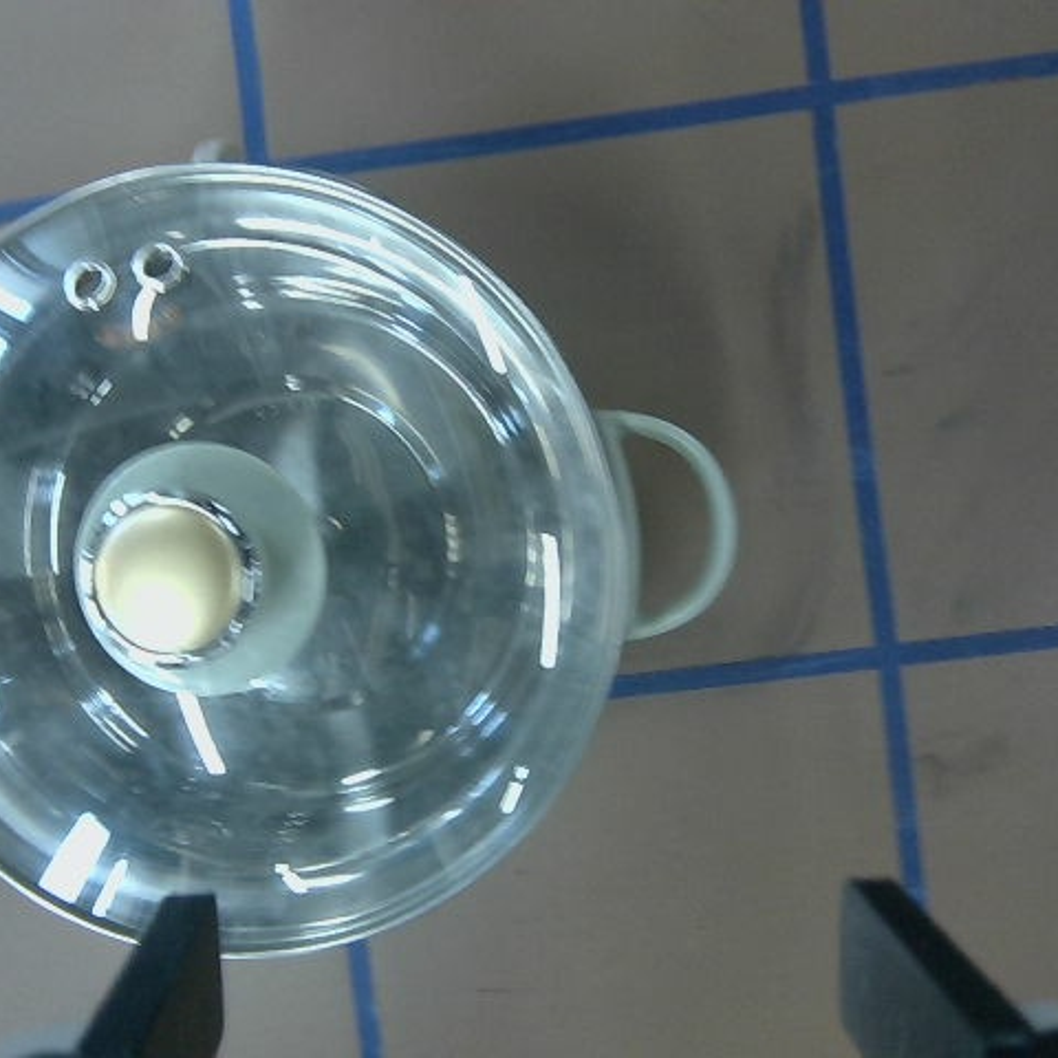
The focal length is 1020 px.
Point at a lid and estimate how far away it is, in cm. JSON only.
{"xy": [236, 594], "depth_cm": 26.4}
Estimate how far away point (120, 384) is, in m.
0.37
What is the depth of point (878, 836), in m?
0.44
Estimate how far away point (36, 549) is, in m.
0.37
